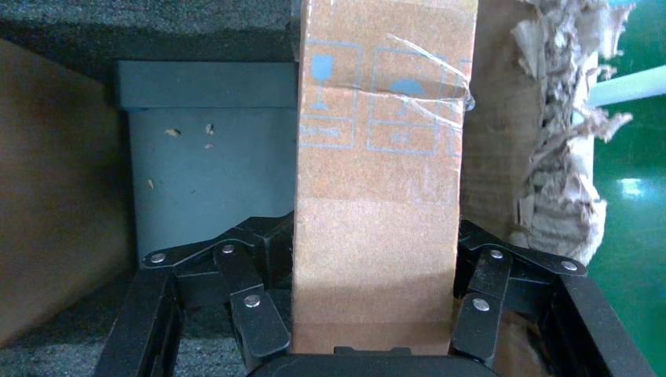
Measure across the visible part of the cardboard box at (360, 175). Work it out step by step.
Actual size ≈ 5.2 cm
Endpoints: (297, 173), (459, 179)
Apparent size = sqrt((459 - 297)^2 + (179 - 173)^2) = 162 px
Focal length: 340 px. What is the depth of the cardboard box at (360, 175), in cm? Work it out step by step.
Depth = focal length * actual size / apparent size = 340 * 5.2 / 162 = 10.9 cm
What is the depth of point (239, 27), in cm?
22.8
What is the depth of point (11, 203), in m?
0.234
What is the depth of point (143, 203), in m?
0.313
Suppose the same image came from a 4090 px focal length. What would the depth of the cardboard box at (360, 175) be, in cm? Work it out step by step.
Depth = focal length * actual size / apparent size = 4090 * 5.2 / 162 = 131.3 cm
